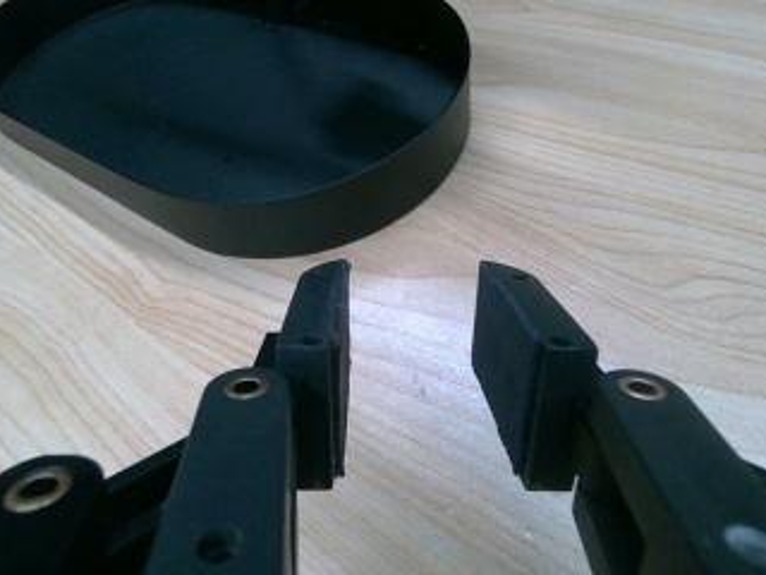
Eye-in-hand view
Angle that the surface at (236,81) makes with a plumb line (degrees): 89
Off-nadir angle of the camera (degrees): 37
